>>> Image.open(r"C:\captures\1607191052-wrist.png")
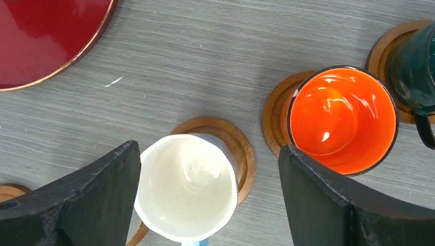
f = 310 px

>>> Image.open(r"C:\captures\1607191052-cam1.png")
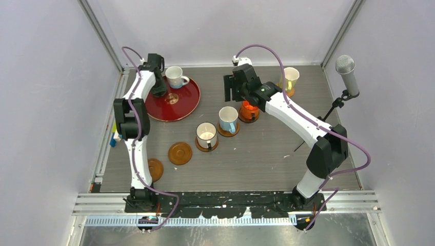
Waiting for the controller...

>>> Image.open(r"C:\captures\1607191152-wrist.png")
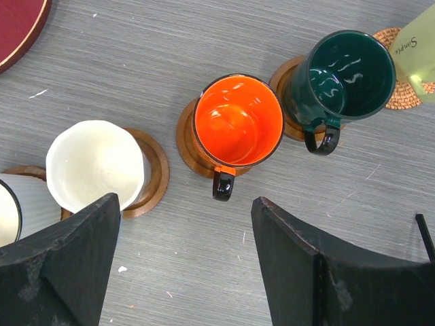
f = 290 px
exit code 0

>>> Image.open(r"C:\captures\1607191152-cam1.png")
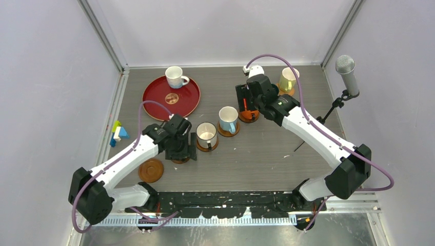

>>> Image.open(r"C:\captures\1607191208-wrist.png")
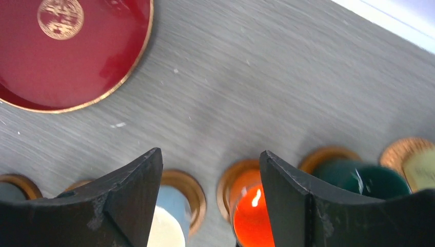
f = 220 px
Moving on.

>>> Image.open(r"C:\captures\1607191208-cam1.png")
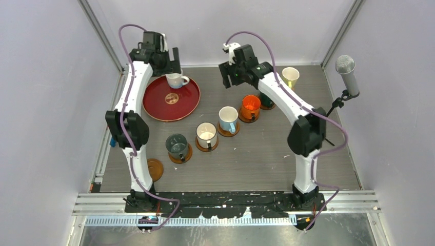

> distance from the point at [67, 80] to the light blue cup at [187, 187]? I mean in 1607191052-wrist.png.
224mm
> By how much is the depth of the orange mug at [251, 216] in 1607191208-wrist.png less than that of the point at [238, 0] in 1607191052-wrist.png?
102mm
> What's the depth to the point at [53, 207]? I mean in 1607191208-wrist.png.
49mm
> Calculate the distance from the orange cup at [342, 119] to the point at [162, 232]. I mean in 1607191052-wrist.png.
214mm
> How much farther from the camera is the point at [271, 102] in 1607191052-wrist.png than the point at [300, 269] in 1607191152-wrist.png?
249mm
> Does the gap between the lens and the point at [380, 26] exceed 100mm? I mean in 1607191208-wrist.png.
yes
